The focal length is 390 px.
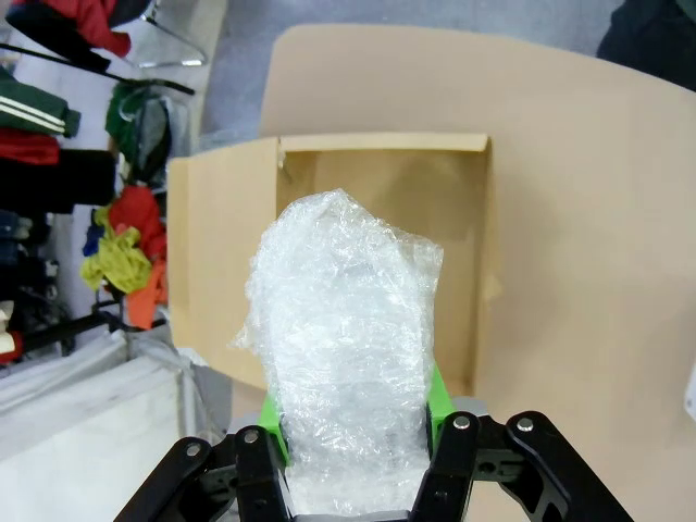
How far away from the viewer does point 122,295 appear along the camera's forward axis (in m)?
1.550

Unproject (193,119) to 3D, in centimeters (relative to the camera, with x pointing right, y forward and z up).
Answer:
(-66.4, 149.0, 62.2)

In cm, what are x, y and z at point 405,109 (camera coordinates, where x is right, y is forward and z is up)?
(5.6, 38.7, 16.4)

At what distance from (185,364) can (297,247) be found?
176.1 centimetres

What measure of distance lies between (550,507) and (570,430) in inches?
14.69

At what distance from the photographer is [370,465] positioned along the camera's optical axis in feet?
0.376

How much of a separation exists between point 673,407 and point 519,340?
22.4 cm

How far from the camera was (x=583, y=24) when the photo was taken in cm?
102.6

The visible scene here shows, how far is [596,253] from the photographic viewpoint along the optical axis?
1.135 feet

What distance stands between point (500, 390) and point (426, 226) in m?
0.193

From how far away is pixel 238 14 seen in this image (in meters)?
1.384

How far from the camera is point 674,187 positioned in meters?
0.308

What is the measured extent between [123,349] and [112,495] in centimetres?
73.2

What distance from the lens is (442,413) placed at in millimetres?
106

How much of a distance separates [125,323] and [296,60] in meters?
1.569

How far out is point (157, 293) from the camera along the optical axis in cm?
144.5

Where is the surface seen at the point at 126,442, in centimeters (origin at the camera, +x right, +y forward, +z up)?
(-89.9, 129.8, -69.9)

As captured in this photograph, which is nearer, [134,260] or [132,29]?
[134,260]

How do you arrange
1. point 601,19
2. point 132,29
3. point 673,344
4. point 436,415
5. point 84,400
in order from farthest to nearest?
point 132,29 → point 84,400 → point 601,19 → point 673,344 → point 436,415

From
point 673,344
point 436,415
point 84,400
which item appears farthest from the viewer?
point 84,400

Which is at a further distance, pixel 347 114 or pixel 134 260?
pixel 134 260

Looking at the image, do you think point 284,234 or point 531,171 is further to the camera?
point 531,171

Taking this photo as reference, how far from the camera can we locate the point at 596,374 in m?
0.357
